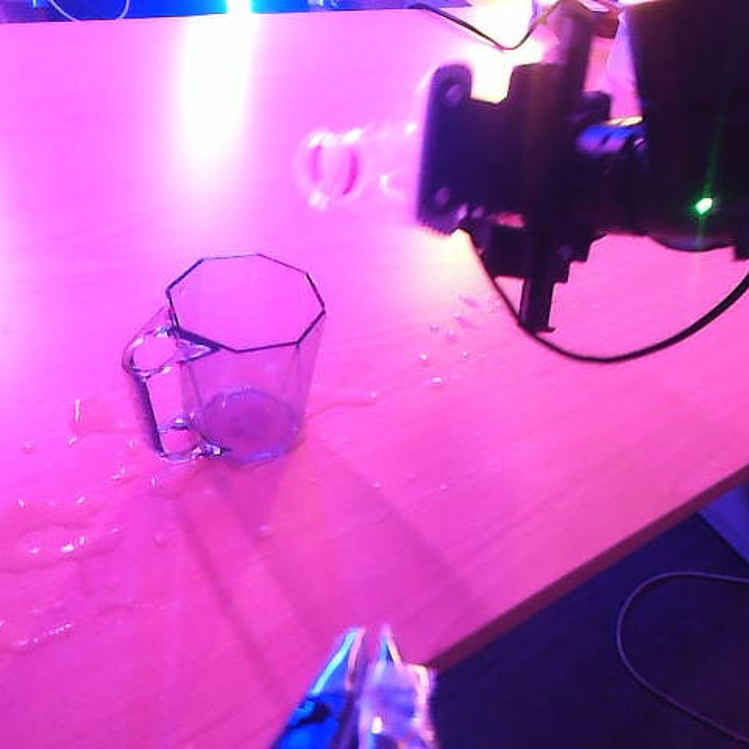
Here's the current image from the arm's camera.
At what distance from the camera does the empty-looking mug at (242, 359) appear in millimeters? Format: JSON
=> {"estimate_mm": 357}
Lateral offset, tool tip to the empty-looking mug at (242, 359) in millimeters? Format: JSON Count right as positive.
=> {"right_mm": -92}
